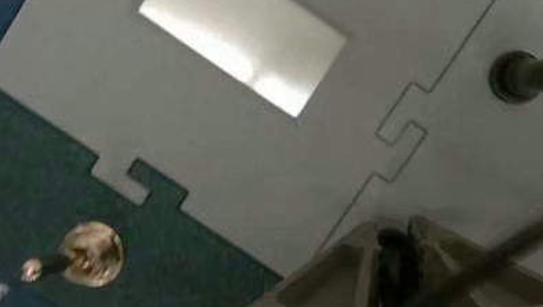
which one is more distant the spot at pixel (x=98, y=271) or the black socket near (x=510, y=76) spot at pixel (x=98, y=271)
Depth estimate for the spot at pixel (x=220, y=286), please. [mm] 168
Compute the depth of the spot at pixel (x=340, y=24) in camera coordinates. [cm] 15.3
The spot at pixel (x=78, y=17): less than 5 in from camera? No.
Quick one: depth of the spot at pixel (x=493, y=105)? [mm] 149
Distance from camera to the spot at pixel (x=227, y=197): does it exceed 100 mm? Yes.
